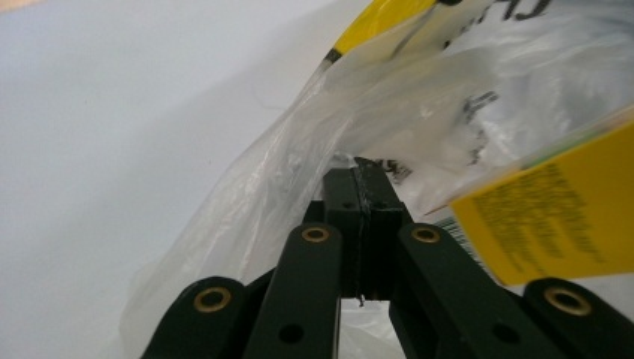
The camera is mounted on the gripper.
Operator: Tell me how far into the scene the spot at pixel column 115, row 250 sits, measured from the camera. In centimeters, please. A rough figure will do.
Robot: 12 centimeters
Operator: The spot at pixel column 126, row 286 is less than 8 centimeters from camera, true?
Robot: No
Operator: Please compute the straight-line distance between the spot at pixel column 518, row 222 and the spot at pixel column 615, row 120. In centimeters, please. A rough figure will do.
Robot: 4 centimeters
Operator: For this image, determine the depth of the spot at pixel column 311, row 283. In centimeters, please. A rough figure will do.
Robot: 6 centimeters
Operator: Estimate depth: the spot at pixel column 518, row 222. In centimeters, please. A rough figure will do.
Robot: 12 centimeters
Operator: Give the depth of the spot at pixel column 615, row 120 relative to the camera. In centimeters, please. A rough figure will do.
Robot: 9 centimeters
